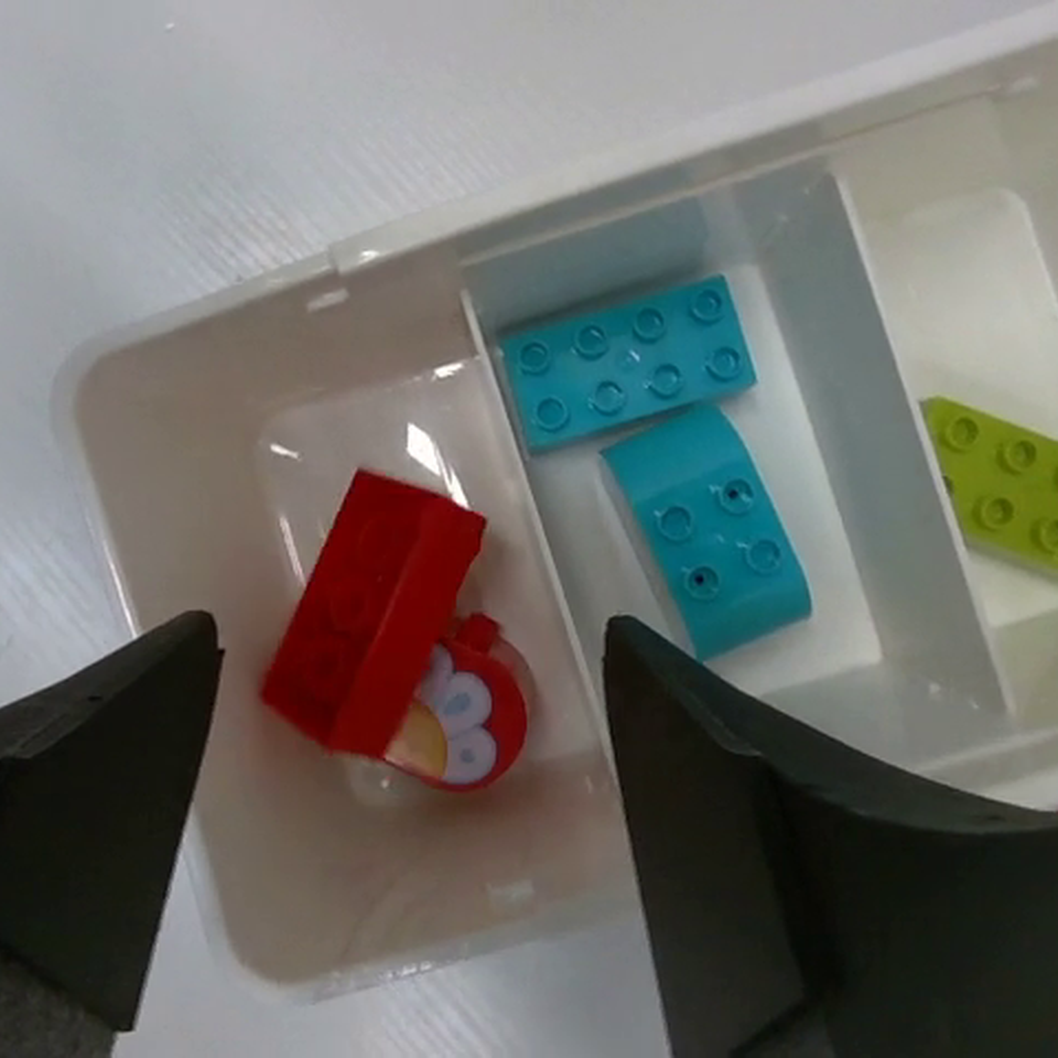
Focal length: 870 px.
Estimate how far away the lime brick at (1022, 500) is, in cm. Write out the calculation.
Actual size ≈ 3.2 cm
Opposite edges: (1003, 552), (1046, 436)
Size in the image = √((1046 − 1003)² + (552 − 436)²) = 124 px
Depth = focal length × actual size / size in the image = 870 × 3.2 / 124 = 22.5 cm
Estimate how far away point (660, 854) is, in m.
0.107
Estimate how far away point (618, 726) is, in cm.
13.3
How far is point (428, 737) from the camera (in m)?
0.226
